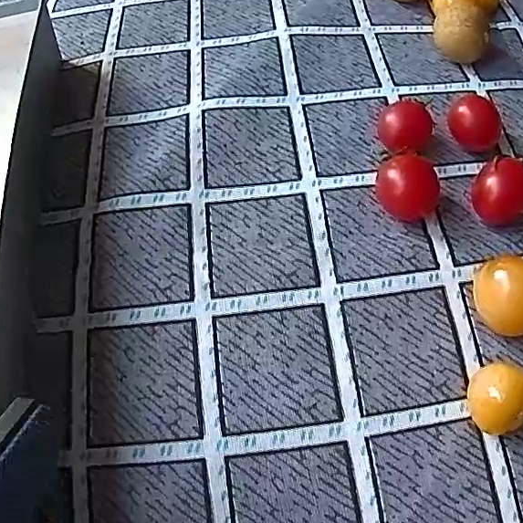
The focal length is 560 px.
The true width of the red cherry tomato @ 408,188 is 2 cm.
